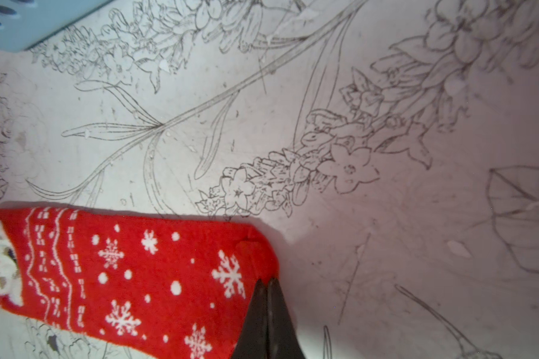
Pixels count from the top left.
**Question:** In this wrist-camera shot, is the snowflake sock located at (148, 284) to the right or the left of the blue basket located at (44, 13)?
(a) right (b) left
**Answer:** (a)

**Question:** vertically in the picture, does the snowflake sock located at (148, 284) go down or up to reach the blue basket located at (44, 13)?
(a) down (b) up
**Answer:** (b)

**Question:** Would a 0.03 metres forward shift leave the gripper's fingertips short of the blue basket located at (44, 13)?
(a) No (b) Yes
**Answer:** (b)

